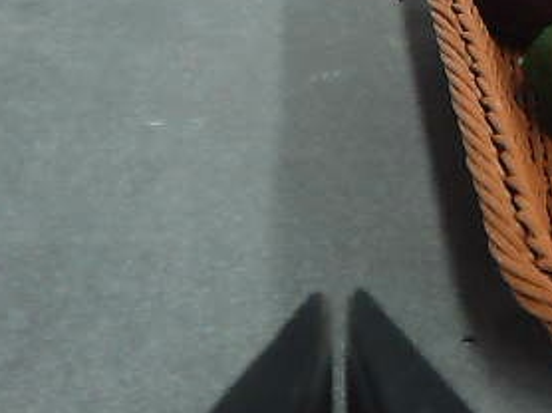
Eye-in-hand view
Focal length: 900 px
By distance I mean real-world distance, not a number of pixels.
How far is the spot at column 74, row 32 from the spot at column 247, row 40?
83 millimeters.
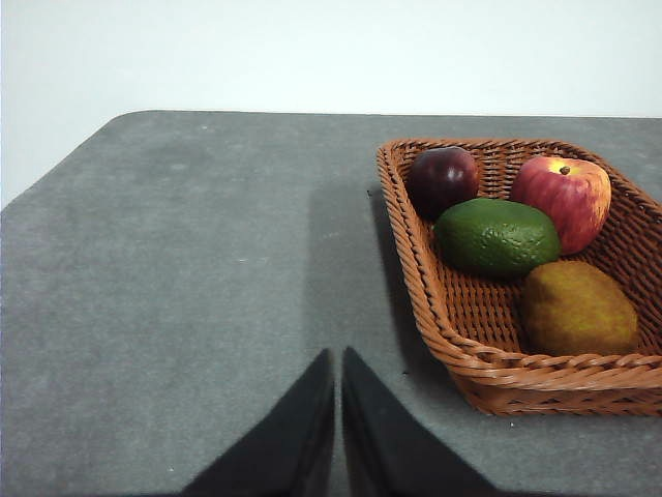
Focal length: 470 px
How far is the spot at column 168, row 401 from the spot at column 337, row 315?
117 millimeters.
